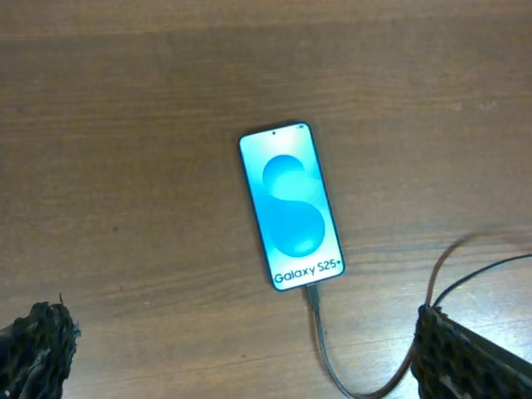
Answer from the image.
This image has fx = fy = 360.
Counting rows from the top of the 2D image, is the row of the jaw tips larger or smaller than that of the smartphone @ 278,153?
larger
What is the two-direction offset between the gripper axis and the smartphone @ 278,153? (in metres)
0.028 right, 0.044 down
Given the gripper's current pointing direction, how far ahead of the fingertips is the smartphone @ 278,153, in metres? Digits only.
0.272
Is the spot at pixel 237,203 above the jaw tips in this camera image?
yes
